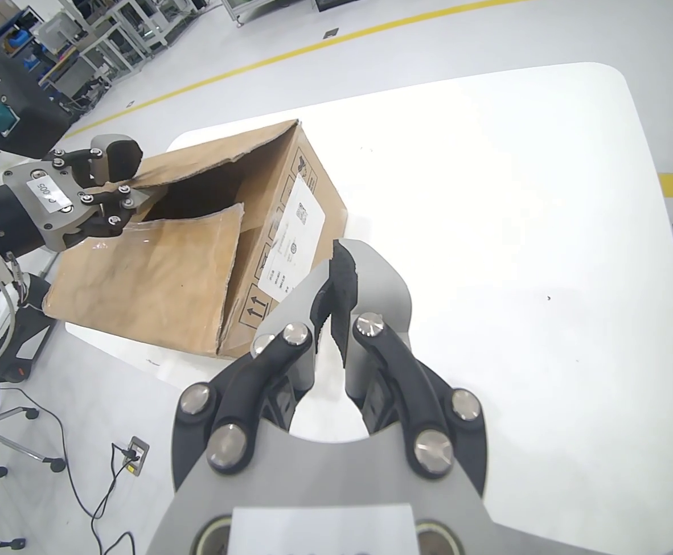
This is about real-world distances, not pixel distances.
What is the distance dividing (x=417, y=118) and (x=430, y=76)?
1306 millimetres

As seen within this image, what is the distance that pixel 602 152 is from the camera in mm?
301

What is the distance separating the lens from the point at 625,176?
0.281 m

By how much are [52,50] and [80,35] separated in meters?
0.465

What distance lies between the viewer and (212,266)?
223mm

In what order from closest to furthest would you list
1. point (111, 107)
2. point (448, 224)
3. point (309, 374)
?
point (309, 374) → point (448, 224) → point (111, 107)

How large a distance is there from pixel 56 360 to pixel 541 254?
233.3 cm

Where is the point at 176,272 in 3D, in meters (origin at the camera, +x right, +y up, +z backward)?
(-0.144, 0.005, -0.241)

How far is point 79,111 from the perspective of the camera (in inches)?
150.79

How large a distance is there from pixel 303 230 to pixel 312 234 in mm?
21

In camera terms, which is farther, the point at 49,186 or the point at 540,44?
the point at 540,44

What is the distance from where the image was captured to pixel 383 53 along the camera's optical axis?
64.03 inches

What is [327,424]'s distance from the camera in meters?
0.295

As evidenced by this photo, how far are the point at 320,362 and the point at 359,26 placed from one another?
257.1 cm

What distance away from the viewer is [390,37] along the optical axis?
1674mm

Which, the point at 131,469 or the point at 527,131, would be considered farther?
the point at 131,469

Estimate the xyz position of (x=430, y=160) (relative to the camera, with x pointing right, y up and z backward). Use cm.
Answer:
(13.9, 17.5, -39.2)

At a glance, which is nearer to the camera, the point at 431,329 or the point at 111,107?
the point at 431,329

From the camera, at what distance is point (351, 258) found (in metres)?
0.107

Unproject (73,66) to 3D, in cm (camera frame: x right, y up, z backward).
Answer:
(-401.0, 317.8, -355.6)

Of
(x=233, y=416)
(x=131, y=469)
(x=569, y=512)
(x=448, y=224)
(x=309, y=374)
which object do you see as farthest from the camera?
(x=131, y=469)

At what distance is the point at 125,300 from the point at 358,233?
279mm

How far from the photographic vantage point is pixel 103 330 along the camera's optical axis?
0.258 m
